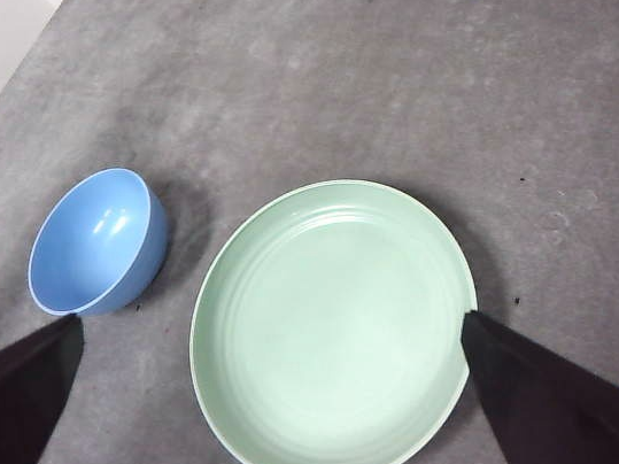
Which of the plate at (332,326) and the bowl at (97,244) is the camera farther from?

bowl

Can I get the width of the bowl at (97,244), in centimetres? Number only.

13.2

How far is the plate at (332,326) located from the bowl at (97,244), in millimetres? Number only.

264

